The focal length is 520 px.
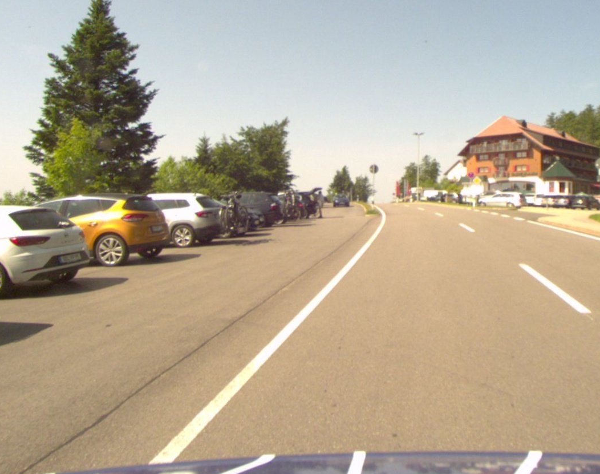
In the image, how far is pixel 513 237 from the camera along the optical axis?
1597cm

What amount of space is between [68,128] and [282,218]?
9980 millimetres

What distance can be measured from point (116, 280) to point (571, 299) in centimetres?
827

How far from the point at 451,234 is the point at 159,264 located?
32.0ft

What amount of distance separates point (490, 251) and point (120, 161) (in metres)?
19.8

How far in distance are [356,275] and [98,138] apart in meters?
17.6

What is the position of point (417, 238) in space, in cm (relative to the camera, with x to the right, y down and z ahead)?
(393, 2, 1663)

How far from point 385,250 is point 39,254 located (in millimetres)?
8124

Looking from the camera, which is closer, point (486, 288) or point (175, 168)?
point (486, 288)

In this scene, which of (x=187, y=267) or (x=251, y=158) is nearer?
(x=187, y=267)

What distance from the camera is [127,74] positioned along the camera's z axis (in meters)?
26.8

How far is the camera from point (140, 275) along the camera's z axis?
445 inches

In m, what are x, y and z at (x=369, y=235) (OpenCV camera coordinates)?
(2.52, -0.07, 17.98)

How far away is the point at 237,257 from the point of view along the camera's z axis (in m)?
13.5

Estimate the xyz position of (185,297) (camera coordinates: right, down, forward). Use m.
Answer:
(-1.77, 0.94, 8.79)

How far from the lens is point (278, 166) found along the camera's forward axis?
5333 cm

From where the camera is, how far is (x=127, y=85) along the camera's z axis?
25355 mm

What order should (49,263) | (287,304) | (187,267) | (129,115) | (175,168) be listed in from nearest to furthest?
(287,304)
(49,263)
(187,267)
(129,115)
(175,168)

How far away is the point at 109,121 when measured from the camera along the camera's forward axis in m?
24.3

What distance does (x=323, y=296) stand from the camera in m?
8.26

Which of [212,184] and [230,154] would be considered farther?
[230,154]

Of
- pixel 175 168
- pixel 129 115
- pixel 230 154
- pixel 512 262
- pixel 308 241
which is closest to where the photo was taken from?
pixel 512 262

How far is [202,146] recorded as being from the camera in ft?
171
